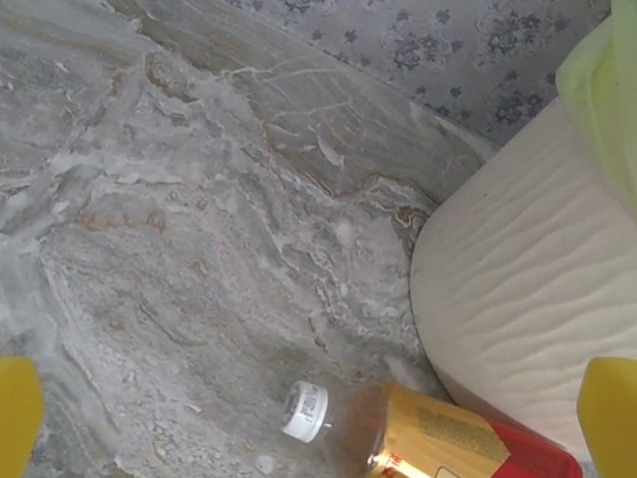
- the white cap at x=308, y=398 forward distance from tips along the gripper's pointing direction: 15 cm
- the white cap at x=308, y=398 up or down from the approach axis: down
